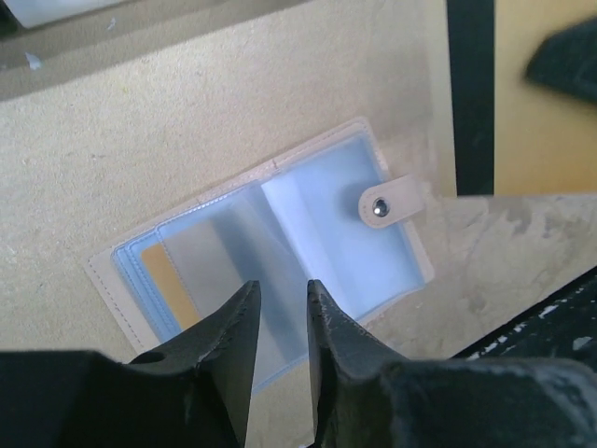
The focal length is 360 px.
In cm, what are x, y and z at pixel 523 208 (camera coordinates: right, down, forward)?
(14.9, -1.3, 24.3)

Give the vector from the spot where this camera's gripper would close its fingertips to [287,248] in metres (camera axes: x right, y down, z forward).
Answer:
(0.000, -0.013, 0.045)

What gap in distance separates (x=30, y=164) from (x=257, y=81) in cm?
11.1

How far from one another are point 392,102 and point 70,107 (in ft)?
0.540

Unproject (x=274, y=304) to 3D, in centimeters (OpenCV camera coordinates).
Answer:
(-1.5, 4.1, 19.3)

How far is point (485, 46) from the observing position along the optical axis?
107mm

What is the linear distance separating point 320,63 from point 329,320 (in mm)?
150

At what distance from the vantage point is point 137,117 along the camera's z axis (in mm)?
169

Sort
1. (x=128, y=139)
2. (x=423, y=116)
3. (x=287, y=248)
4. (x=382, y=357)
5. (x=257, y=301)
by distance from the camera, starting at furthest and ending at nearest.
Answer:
(x=423, y=116) → (x=287, y=248) → (x=128, y=139) → (x=257, y=301) → (x=382, y=357)

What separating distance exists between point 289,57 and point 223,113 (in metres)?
0.047

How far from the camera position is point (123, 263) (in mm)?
169

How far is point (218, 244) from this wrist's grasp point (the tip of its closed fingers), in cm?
5.1

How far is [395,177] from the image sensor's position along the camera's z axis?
21.2 cm

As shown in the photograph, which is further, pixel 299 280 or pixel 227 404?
pixel 299 280

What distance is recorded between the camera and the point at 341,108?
200 millimetres

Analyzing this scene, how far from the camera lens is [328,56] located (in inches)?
7.75

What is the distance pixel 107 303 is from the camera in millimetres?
168

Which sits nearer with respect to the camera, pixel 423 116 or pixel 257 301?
pixel 257 301

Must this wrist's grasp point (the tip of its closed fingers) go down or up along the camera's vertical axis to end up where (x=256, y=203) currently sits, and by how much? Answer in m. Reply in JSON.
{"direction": "up", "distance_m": 0.037}

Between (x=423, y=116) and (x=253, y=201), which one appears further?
(x=423, y=116)

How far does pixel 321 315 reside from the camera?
0.102m

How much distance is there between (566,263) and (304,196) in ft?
0.664

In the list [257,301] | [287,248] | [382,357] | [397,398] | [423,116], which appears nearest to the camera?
[397,398]

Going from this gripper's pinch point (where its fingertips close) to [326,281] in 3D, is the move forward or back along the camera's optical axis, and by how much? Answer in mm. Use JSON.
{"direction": "forward", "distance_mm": 53}

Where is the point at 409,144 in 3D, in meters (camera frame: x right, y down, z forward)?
(0.063, -0.049, 0.214)

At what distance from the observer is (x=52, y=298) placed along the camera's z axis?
0.530 ft

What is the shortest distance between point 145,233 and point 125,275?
0.022 meters
